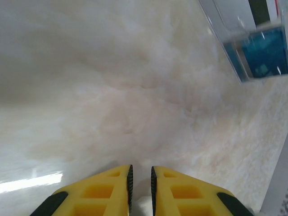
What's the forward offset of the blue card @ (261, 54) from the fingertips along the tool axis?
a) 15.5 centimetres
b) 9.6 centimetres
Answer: a
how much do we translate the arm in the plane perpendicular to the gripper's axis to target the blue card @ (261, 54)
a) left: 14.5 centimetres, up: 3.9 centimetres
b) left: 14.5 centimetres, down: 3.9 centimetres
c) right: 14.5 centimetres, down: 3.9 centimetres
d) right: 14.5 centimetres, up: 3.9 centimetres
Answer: d
